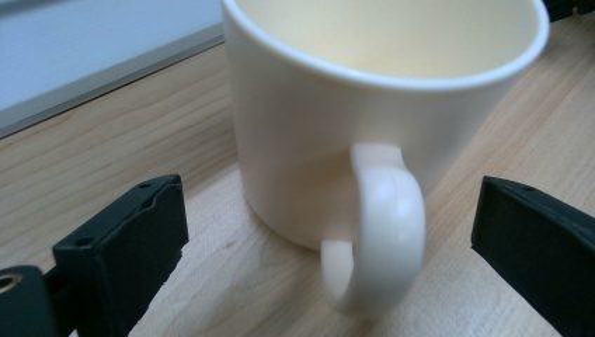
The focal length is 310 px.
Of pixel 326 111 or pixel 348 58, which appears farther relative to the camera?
pixel 348 58

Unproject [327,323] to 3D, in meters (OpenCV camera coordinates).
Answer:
(0.011, 0.059, 0.116)

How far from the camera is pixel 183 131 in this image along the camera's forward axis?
0.533ft

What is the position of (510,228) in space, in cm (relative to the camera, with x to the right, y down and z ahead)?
(5.2, 1.4, 7.4)

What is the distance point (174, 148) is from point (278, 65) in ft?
0.370

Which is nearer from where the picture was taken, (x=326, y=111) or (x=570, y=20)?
(x=326, y=111)

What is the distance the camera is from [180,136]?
16.0cm

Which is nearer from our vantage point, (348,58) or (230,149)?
(348,58)

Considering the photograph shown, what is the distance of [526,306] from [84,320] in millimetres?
153

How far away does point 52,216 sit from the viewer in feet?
0.431

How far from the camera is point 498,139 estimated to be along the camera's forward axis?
176 mm

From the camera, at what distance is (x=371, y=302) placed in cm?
6.6

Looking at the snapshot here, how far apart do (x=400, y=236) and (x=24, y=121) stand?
0.187m

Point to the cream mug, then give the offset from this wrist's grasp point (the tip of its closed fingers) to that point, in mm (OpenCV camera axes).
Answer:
(365,106), offset (4, -20, -53)

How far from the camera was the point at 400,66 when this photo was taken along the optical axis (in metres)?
0.129

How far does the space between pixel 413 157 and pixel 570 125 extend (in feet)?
0.598

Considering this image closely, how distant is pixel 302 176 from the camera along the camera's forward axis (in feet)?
0.281

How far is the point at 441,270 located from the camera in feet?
0.429
